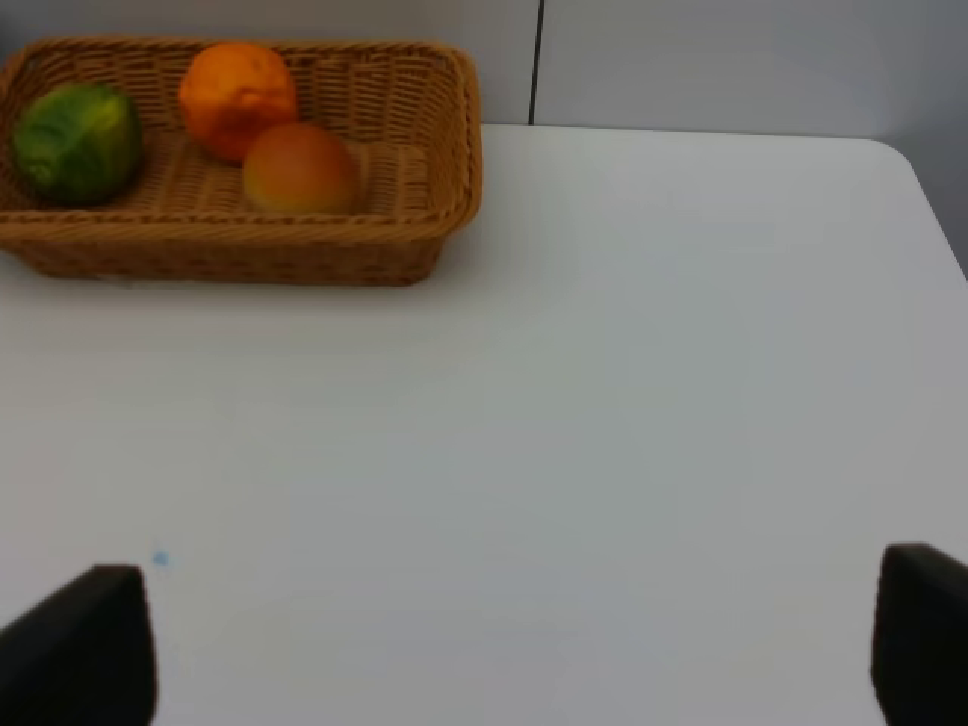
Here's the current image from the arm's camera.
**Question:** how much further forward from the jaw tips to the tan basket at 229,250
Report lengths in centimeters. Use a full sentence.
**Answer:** Only counting the approach direction, the tan basket at 229,250 is forward of the fingertip plane by 38.5 cm.

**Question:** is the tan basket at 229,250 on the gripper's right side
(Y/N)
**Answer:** N.

